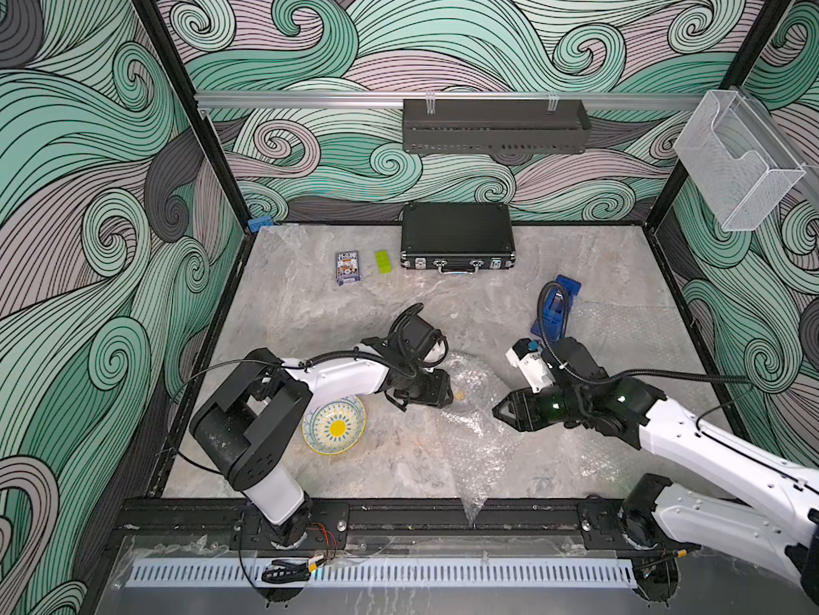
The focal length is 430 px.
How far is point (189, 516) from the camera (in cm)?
76.2
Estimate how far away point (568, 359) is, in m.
0.614
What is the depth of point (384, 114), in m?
1.022
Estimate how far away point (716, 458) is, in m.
0.484
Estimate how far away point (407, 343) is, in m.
0.726
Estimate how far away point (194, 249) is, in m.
1.022
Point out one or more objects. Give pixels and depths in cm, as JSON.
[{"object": "blue toy brick", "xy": [255, 225], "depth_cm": 124.6}, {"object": "yellow centre patterned bowl", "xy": [335, 429], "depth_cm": 85.7}, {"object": "green toy brick", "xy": [383, 259], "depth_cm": 113.8}, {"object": "blue playing cards box", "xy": [347, 262], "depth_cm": 112.5}, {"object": "black hard case", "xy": [443, 236], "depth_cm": 114.6}]
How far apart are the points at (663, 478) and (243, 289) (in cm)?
98.8
